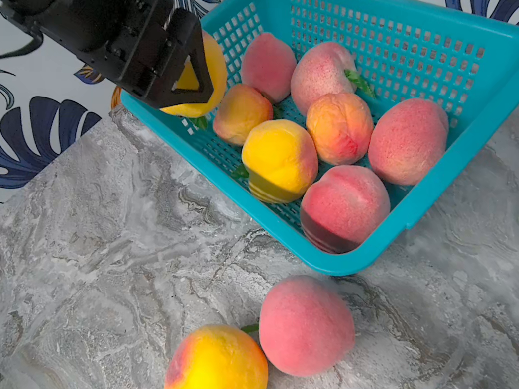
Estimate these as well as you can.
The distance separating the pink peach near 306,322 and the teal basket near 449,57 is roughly 28 centimetres.
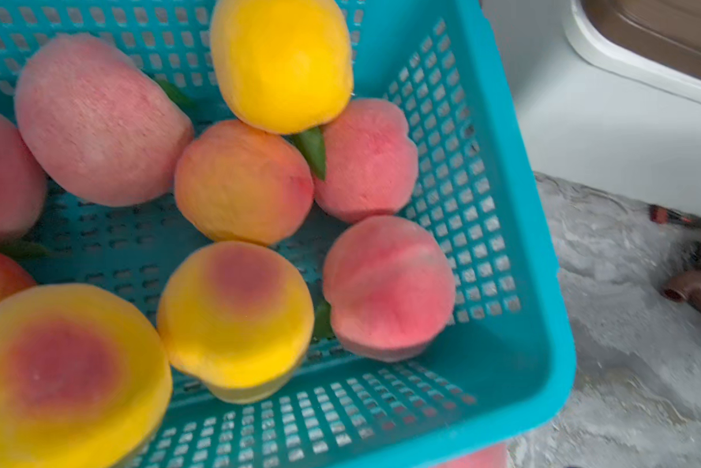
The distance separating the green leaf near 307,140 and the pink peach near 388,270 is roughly 8 centimetres.
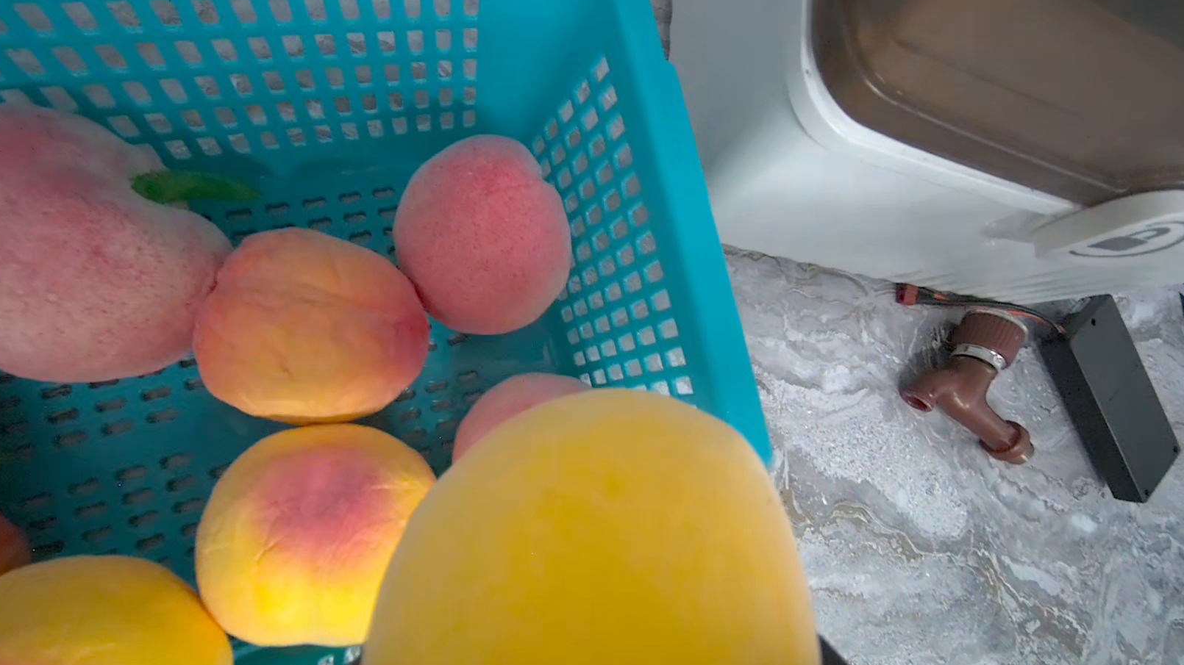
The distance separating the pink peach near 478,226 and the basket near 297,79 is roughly 9 centimetres.
